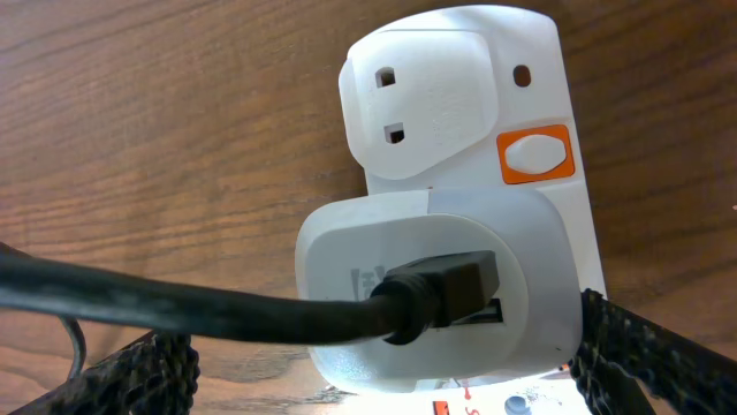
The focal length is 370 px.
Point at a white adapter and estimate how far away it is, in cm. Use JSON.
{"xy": [458, 113], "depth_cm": 11.0}
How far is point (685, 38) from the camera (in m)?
0.116
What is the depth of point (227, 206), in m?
0.173
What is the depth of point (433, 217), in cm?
8.3
